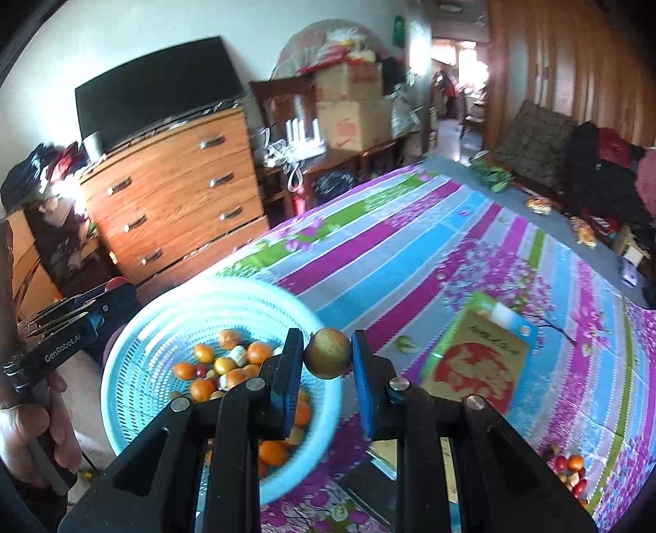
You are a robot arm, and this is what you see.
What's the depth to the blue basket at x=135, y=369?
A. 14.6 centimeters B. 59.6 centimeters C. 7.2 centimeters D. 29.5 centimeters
D. 29.5 centimeters

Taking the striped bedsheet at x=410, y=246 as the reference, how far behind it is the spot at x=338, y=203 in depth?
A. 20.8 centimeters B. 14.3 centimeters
B. 14.3 centimeters

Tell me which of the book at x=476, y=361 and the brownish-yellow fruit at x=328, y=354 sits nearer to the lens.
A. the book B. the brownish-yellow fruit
B. the brownish-yellow fruit

